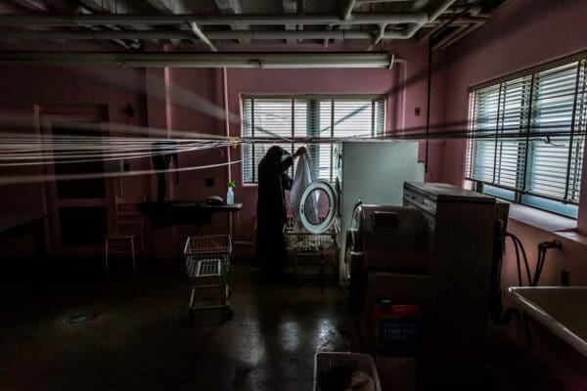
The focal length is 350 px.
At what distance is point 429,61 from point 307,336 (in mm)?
3724

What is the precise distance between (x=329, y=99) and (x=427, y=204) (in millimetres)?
2831

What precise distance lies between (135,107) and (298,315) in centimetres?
353

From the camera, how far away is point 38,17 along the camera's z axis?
2.79 metres

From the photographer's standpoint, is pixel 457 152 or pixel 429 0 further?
pixel 457 152

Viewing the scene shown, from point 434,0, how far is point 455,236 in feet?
7.44

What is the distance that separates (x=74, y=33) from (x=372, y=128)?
11.8 feet

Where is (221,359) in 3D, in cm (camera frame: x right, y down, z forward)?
(-56, 128, 269)

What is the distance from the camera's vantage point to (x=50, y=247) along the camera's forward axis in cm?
502

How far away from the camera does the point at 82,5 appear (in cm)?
317

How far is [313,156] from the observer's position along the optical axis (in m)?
4.86

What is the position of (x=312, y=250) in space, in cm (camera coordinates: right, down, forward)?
(24, 70, 436)

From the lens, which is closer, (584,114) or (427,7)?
(584,114)

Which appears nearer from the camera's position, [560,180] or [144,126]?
[560,180]

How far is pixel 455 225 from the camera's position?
2.10 m

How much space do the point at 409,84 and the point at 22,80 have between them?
16.9 ft

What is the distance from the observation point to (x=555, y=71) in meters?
2.67

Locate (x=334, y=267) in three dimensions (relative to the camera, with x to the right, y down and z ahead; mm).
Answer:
(531, 940, 4520)

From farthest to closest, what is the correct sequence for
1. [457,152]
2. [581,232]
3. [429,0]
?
[457,152], [429,0], [581,232]

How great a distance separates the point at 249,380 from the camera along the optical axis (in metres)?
2.45

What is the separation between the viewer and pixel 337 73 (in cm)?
464

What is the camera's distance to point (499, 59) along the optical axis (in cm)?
331

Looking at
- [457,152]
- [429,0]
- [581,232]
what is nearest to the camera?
[581,232]
